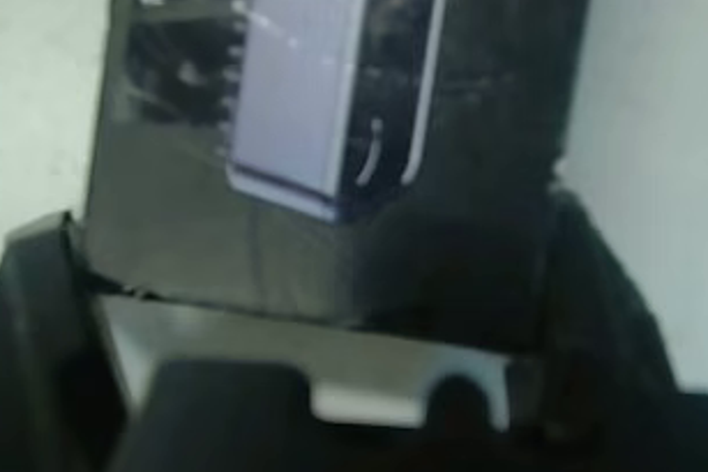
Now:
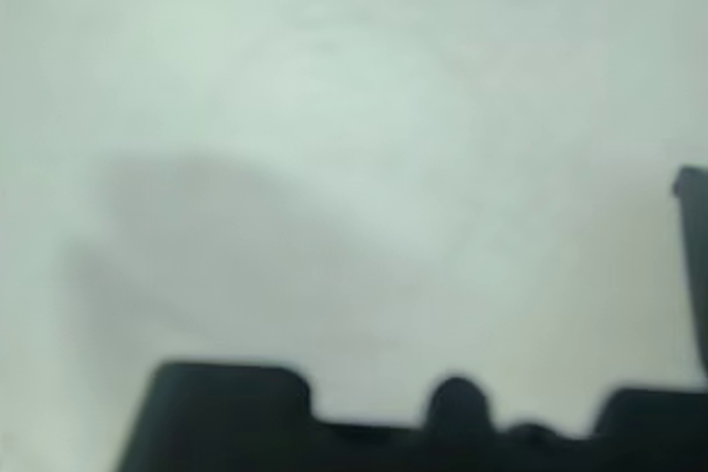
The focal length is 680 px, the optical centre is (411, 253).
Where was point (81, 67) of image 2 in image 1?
out of view
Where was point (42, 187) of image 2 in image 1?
out of view
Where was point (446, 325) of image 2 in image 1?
out of view
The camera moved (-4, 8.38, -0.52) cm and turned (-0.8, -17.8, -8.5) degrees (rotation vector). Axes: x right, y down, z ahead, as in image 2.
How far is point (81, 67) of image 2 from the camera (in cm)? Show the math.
Same point in image 1: out of view, so can't triangulate
Depth by eye ≈ 13.0 cm
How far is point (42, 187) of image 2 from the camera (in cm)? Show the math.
Same point in image 1: out of view, so can't triangulate
Depth by eye ≈ 12.9 cm
